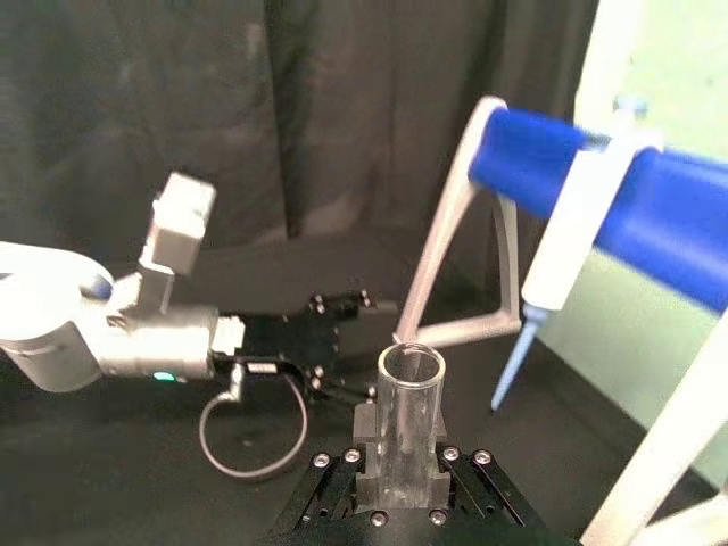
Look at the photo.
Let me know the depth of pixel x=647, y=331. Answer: Close to 73.5 centimetres.
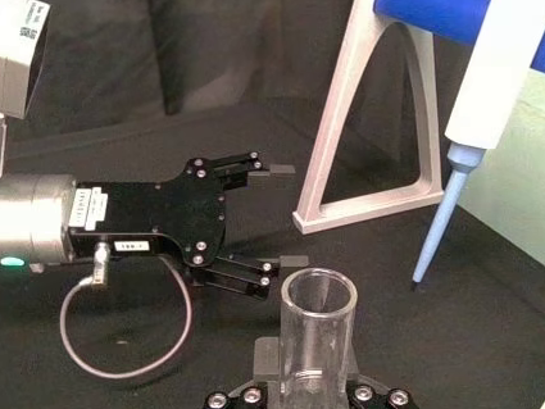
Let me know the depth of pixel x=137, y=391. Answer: Close to 34.4 centimetres.
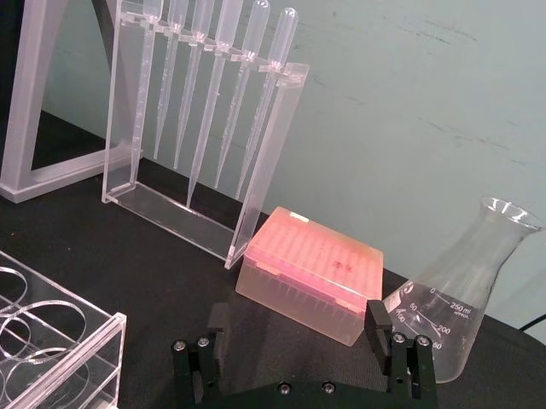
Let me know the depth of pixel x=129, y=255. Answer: Close to 29.7 centimetres.
